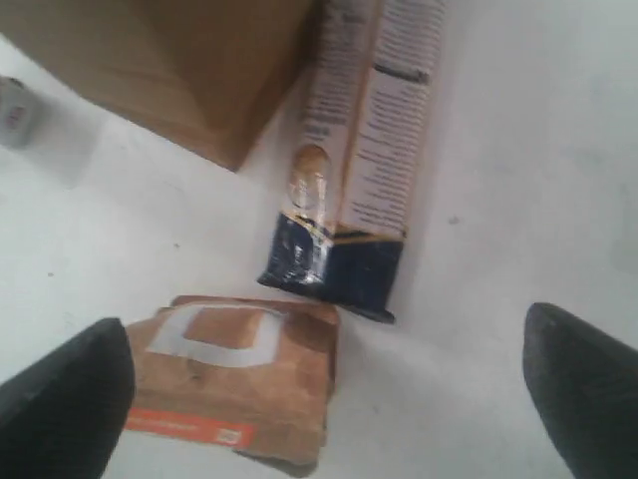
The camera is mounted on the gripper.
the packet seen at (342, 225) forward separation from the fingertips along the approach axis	20.7 cm
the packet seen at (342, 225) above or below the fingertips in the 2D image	above
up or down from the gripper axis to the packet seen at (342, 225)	down
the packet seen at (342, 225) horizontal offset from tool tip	right 1.7 cm
